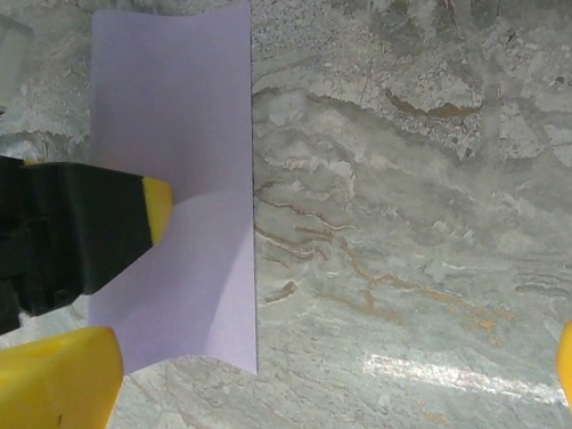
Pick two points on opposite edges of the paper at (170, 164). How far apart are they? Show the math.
Actual size ~ 21.1 cm
Edge pixels: (169, 17), (173, 357)
Apparent size = sqrt((173 - 169)**2 + (357 - 17)**2) = 340 px
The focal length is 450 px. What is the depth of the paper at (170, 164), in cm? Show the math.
Depth = focal length * actual size / apparent size = 450 * 21.1 / 340 = 27.9 cm
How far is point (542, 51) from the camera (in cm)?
14.9
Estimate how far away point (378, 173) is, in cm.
18.9
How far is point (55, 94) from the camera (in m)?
0.36
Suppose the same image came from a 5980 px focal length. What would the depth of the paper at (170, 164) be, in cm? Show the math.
Depth = focal length * actual size / apparent size = 5980 * 21.1 / 340 = 371.1 cm
